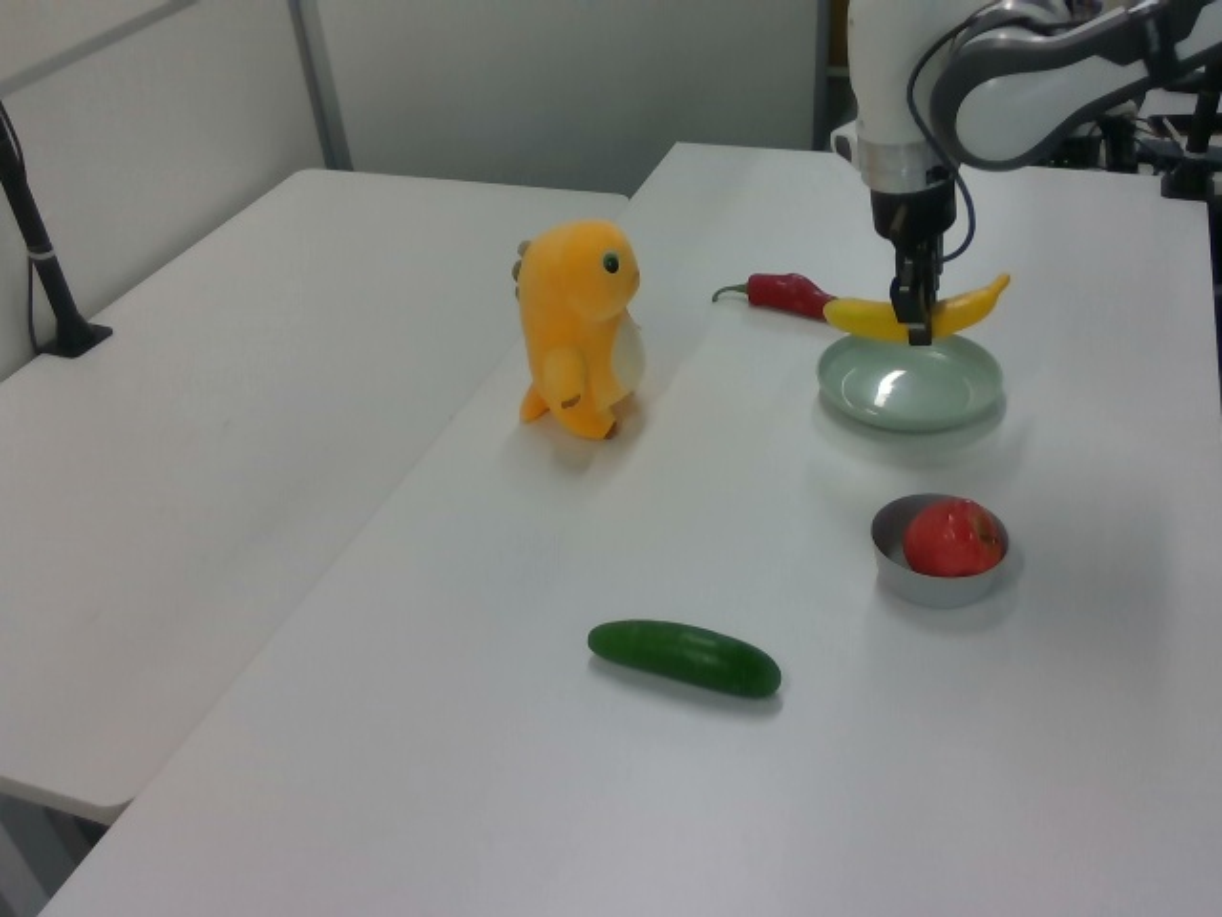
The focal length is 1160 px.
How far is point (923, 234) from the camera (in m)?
1.06
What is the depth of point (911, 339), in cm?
114.8
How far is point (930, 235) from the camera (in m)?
1.06
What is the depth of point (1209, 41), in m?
0.81
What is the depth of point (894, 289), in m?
1.07
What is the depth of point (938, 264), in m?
1.12
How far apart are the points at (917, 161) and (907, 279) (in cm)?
11.5
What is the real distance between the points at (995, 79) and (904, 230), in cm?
21.4
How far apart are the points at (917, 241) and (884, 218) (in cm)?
3.6
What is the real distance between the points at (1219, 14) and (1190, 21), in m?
0.02
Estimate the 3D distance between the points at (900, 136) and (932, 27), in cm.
9.2
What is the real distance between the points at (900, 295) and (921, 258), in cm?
3.8
